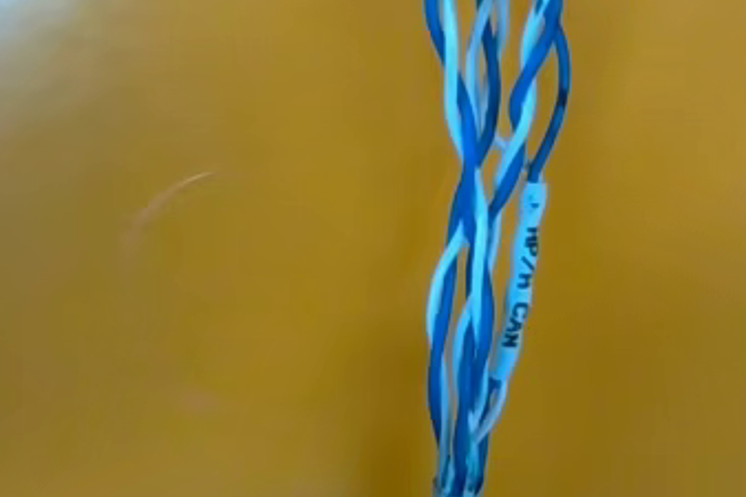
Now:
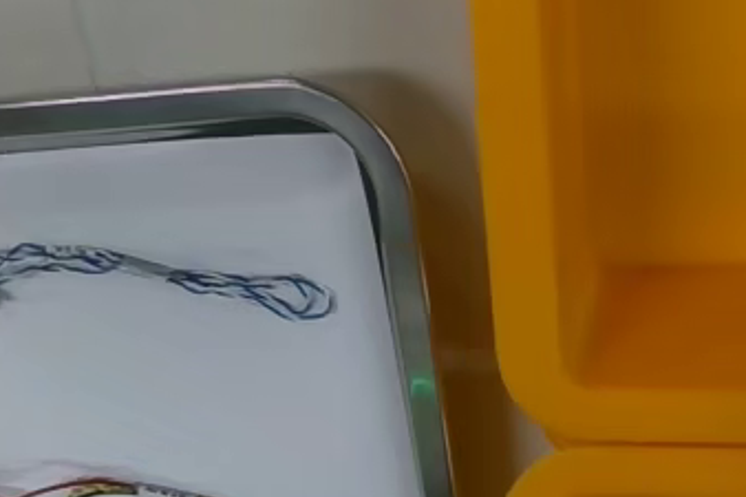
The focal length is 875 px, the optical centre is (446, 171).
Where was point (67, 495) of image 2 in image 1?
out of view
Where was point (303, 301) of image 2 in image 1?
out of view
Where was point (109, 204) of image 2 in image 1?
out of view
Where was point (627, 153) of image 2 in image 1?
out of view
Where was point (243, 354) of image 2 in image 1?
out of view
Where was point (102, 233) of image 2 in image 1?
out of view
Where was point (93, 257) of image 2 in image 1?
out of view
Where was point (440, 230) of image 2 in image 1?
out of view
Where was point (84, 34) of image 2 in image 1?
out of view
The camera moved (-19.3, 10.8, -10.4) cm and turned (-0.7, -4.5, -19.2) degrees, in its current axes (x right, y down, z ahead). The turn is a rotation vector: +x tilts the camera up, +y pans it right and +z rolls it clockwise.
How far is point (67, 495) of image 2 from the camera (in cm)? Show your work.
Match in image 1: out of view, so can't triangulate
Estimated depth ≈ 35.9 cm
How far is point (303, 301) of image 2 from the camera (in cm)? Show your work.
Match in image 1: out of view, so can't triangulate
Estimated depth ≈ 30.6 cm
